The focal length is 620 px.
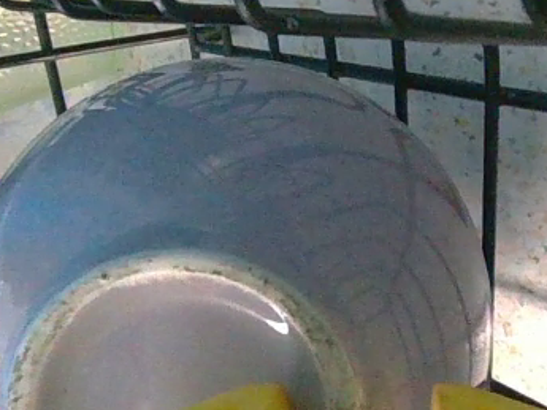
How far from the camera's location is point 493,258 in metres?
0.17

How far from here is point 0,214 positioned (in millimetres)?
104

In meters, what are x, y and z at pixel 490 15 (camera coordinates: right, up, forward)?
(0.054, 0.047, 0.147)

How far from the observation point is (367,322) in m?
0.09

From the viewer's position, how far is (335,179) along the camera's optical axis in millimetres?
93

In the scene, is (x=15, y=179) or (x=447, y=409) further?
(x=15, y=179)

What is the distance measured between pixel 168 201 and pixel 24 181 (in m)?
0.03

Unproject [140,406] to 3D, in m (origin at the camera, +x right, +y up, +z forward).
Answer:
(-0.019, -0.030, 0.095)

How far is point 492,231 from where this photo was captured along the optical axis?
0.17 m

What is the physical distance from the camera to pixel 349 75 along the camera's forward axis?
0.639 ft

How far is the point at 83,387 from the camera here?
0.10 m

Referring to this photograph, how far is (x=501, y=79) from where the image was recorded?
0.495ft

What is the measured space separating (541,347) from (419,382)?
0.09 meters

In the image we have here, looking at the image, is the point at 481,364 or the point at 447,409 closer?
the point at 447,409

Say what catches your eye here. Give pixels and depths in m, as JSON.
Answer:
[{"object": "lilac rounded ceramic bowl", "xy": [233, 211], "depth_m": 0.089}]

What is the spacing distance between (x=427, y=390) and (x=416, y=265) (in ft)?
0.06

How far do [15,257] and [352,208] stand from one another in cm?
5.1
